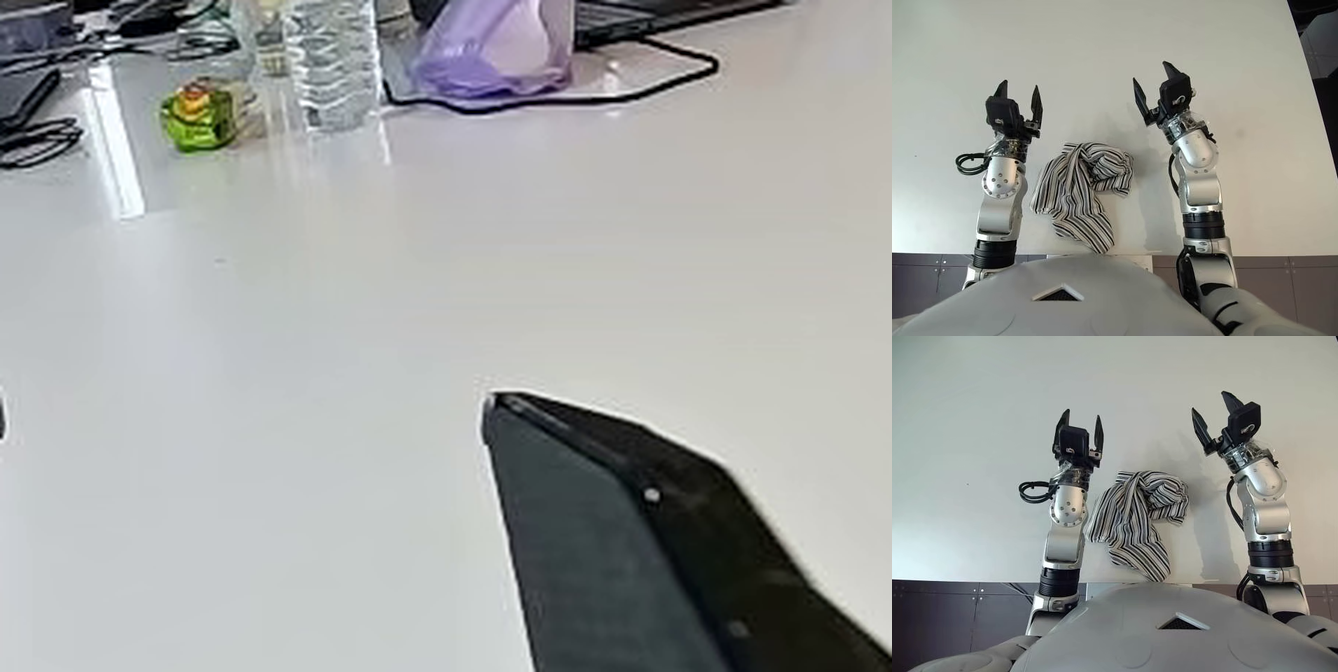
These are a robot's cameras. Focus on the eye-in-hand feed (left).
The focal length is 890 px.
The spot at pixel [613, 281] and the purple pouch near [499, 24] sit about 32.3 centimetres from each other.
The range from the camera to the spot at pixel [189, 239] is 51.2 centimetres.
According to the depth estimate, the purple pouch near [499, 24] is 65.4 centimetres from the camera.
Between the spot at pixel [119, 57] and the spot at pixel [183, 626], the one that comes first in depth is the spot at pixel [183, 626].
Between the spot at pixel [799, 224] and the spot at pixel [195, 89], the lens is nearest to the spot at pixel [799, 224].
